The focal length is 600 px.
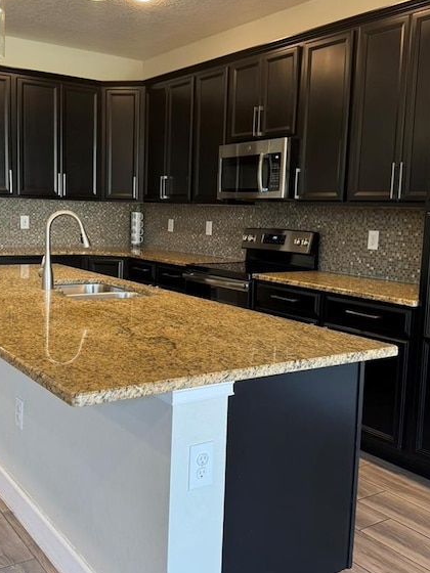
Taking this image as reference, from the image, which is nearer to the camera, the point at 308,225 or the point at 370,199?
the point at 370,199

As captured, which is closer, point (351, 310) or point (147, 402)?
point (147, 402)

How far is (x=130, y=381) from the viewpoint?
1327 mm

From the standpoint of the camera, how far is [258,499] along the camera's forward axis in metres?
1.72

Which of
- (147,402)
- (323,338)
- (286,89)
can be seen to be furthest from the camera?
(286,89)

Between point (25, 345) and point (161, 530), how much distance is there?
60cm

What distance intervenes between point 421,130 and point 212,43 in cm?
248

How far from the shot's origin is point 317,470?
1.86m

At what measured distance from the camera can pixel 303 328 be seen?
2.05 m

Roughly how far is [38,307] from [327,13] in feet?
9.56

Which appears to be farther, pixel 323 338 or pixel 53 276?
pixel 53 276

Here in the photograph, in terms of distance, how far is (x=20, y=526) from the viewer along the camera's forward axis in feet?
7.78

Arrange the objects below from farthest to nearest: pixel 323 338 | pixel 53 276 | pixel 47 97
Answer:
pixel 47 97
pixel 53 276
pixel 323 338

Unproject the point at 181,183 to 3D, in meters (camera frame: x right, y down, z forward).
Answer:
(-0.28, -0.85, 4.93)

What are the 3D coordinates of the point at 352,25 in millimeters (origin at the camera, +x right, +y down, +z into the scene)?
(783, -1492, 3450)

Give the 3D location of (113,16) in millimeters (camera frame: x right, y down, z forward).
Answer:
(-760, -2012, 4427)

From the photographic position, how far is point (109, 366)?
1.44m

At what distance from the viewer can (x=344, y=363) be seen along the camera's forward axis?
178 cm

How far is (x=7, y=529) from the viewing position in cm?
235

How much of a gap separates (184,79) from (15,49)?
154 cm

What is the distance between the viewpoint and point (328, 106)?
3627mm

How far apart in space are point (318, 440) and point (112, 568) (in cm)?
73

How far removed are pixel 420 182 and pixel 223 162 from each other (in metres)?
1.65
